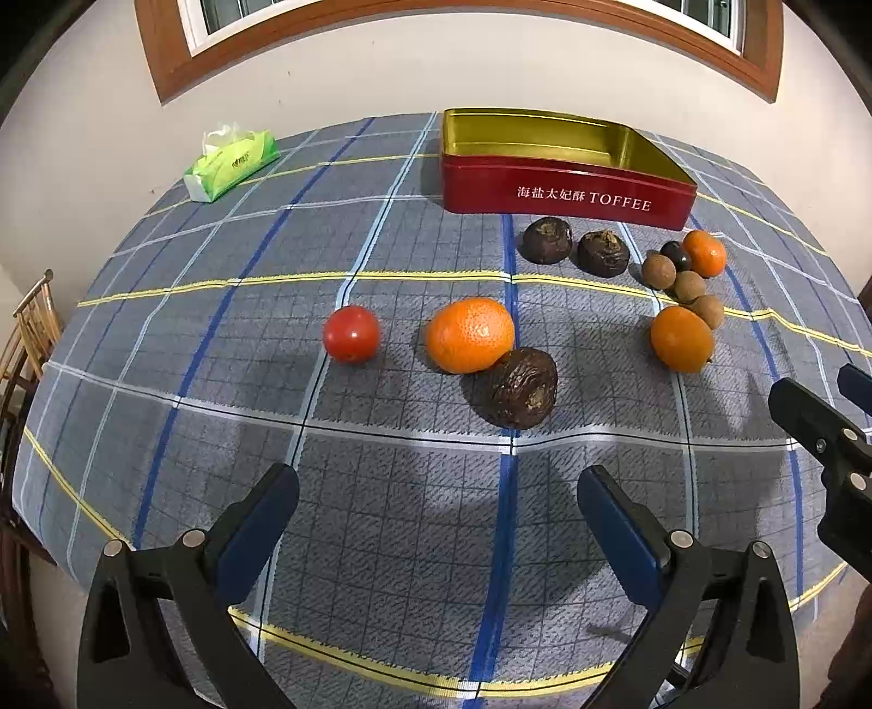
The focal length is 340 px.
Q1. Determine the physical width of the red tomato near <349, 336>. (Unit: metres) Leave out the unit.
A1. 0.029

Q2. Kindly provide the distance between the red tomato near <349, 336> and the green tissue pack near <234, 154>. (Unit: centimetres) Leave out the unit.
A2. 40.7

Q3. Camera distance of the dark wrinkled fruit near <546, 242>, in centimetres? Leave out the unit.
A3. 20.0

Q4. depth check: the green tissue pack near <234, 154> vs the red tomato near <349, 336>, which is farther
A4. green tissue pack

